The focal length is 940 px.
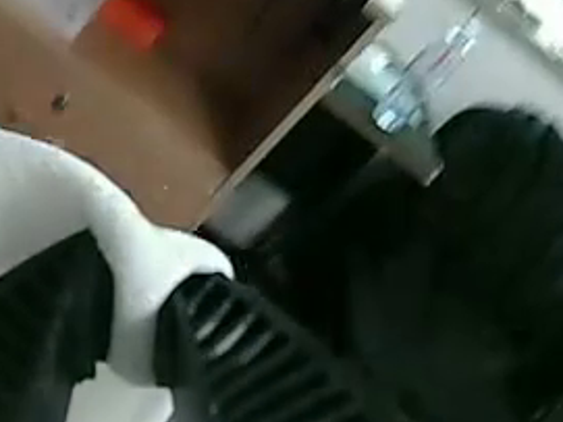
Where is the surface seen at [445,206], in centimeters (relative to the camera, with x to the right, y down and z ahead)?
(36.6, -1.3, 220.9)

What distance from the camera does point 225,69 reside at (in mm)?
1618

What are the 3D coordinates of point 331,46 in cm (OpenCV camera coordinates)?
(7.8, -25.4, 146.5)

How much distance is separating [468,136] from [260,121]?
2.856 feet

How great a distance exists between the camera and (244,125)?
1.532 m

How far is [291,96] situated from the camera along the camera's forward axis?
1469mm

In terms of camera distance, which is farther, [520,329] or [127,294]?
[520,329]

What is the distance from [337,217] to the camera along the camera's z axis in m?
2.322

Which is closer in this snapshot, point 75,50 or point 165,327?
point 165,327

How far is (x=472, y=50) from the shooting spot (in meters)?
2.445

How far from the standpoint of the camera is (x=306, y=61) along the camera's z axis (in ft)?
4.948

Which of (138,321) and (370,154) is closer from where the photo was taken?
(138,321)

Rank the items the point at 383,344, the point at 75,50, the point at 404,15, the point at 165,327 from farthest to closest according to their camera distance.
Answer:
the point at 404,15 > the point at 383,344 > the point at 75,50 > the point at 165,327

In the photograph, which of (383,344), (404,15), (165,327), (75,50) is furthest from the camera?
(404,15)

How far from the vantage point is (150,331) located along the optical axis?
0.130 metres

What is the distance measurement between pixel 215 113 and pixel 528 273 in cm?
95.9

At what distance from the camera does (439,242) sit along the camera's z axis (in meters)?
2.217

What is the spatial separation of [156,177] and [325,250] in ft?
3.159

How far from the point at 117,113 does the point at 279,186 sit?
997 mm

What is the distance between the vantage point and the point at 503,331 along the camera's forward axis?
2.235 metres

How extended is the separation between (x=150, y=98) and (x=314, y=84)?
252 mm

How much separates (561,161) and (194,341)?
7.202 ft

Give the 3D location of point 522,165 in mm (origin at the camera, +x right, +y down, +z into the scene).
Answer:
(532, -106, 2203)
